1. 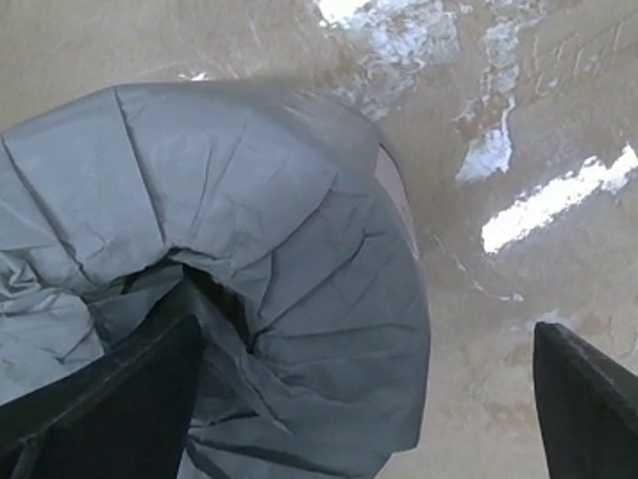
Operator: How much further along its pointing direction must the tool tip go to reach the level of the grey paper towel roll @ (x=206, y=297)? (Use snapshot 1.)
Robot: 0.3 inches
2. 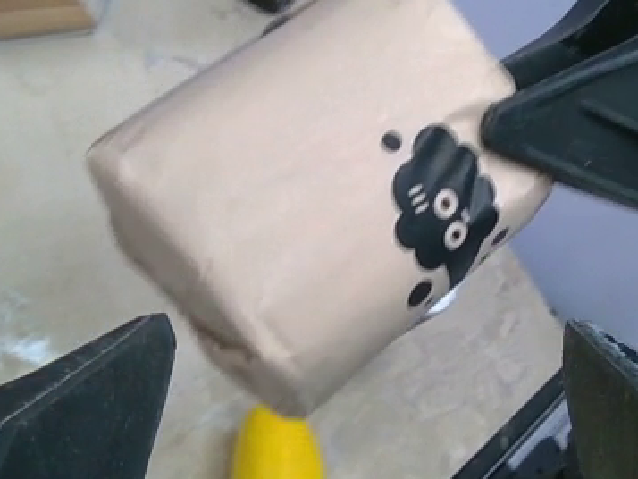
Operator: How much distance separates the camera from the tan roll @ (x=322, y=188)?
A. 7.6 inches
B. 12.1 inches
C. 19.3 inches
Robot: A.
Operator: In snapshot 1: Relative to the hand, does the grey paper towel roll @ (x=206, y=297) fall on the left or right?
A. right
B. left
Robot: B.
